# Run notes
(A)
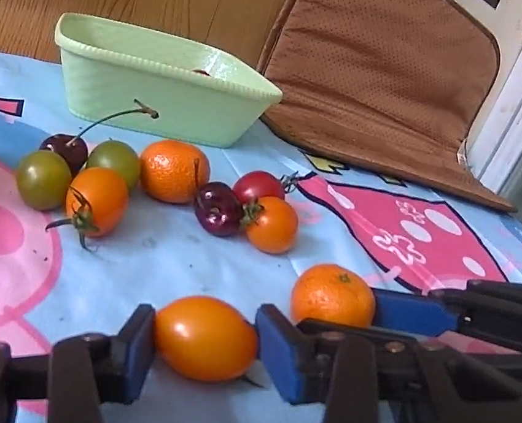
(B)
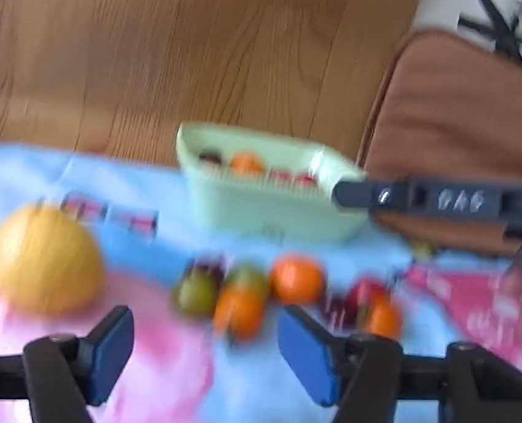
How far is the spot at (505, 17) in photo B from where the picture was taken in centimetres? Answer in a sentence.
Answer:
From the lens, the spot at (505, 17) in photo B is about 51.1 cm away.
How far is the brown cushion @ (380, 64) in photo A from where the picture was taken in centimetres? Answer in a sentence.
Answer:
The brown cushion @ (380, 64) in photo A is at a depth of 54.3 cm.
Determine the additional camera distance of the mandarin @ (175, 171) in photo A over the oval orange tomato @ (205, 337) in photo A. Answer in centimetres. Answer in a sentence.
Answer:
Along the depth axis, the mandarin @ (175, 171) in photo A lies beyond the oval orange tomato @ (205, 337) in photo A by 9.3 cm.
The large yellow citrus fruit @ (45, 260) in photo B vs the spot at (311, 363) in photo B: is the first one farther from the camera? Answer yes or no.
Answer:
yes
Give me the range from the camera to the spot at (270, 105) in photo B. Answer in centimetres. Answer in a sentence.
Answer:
From where the picture was taken, the spot at (270, 105) in photo B is about 51.8 cm away.
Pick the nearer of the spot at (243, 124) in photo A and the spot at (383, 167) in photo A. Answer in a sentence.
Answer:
In the depth comparison of the spot at (243, 124) in photo A and the spot at (383, 167) in photo A, the closer one is the spot at (243, 124) in photo A.
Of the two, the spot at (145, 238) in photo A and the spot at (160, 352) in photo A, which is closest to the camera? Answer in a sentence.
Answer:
Between the spot at (145, 238) in photo A and the spot at (160, 352) in photo A, the one that comes first in depth is the spot at (160, 352) in photo A.
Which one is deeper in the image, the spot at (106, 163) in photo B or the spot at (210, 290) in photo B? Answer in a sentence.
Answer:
As for the spot at (210, 290) in photo B and the spot at (106, 163) in photo B, the farther away is the spot at (106, 163) in photo B.
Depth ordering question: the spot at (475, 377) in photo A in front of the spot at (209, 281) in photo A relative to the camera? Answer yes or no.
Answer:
yes
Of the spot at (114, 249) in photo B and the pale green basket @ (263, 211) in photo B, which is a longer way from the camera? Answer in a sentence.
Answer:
Of the spot at (114, 249) in photo B and the pale green basket @ (263, 211) in photo B, the more distant from the viewpoint is the pale green basket @ (263, 211) in photo B.
